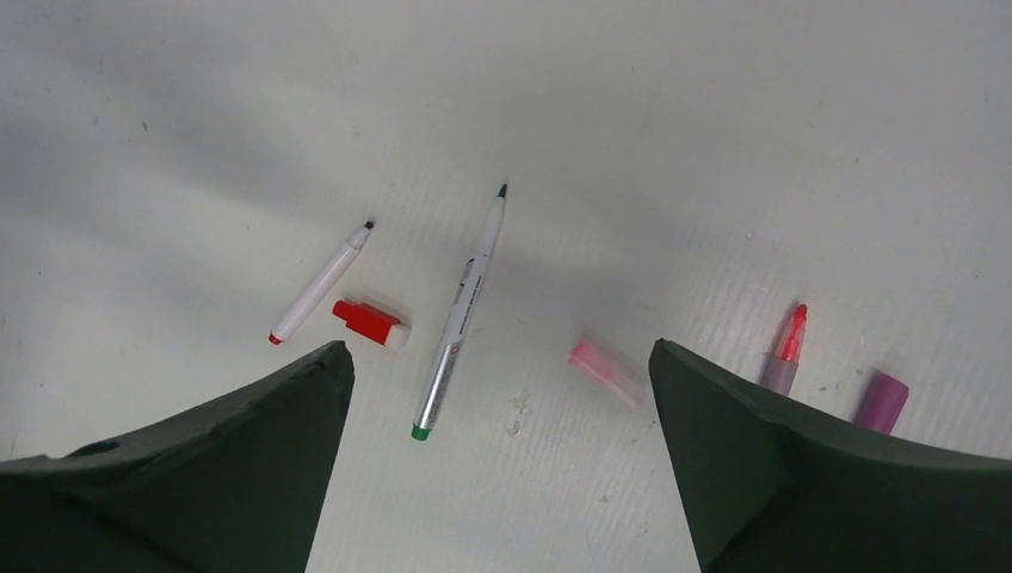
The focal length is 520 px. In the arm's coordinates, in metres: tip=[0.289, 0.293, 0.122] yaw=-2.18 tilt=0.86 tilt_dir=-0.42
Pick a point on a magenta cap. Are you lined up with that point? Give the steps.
Magenta cap: at (887, 393)
Spot straight below the gripper: (551, 320)
Error right in the image ≈ 0.146 m
Error up in the image ≈ -0.029 m
Image right, in the arm's axes = (cos(yaw), sin(yaw)) = (cos(-2.18), sin(-2.18)) = (-0.572, -0.820)
Image up, in the arm's axes = (-sin(yaw), cos(yaw)) = (0.820, -0.572)
Move = error right · image right + error up · image up = 0.146 · (-0.572, -0.820) + (-0.029) · (0.820, -0.572) = (-0.107, -0.103) m
Goal = tip + move = (0.289, 0.293) + (-0.107, -0.103) = (0.182, 0.190) m
Distance to move = √((-0.107)² + (-0.103)²) = 0.149 m
Lined up (within 0.02 m)? 0.149 ≥ 0.02, so no
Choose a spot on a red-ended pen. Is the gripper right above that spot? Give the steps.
Red-ended pen: at (782, 369)
Spot straight below the gripper: (551, 320)
Error right in the image ≈ 0.103 m
Error up in the image ≈ -0.020 m
Image right, in the arm's axes = (cos(yaw), sin(yaw)) = (cos(-2.18), sin(-2.18)) = (-0.572, -0.820)
Image up, in the arm's axes = (-sin(yaw), cos(yaw)) = (0.820, -0.572)
Move = error right · image right + error up · image up = 0.103 · (-0.572, -0.820) + (-0.020) · (0.820, -0.572) = (-0.075, -0.073) m
Goal = tip + move = (0.289, 0.293) + (-0.075, -0.073) = (0.214, 0.220) m
Distance to move = √((-0.075)² + (-0.073)²) = 0.105 m
Lined up (within 0.02 m)? 0.105 ≥ 0.02, so no
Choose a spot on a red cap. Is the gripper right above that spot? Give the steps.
Red cap: at (363, 316)
Spot straight below the gripper: (551, 320)
Error right in the image ≈ -0.095 m
Error up in the image ≈ 0.001 m
Image right, in the arm's axes = (cos(yaw), sin(yaw)) = (cos(-2.18), sin(-2.18)) = (-0.572, -0.820)
Image up, in the arm's axes = (-sin(yaw), cos(yaw)) = (0.820, -0.572)
Move = error right · image right + error up · image up = -0.095 · (-0.572, -0.820) + 0.001 · (0.820, -0.572) = (0.055, 0.077) m
Goal = tip + move = (0.289, 0.293) + (0.055, 0.077) = (0.344, 0.370) m
Distance to move = √(0.055² + 0.077²) = 0.095 m
Lined up (within 0.02 m)? 0.095 ≥ 0.02, so no
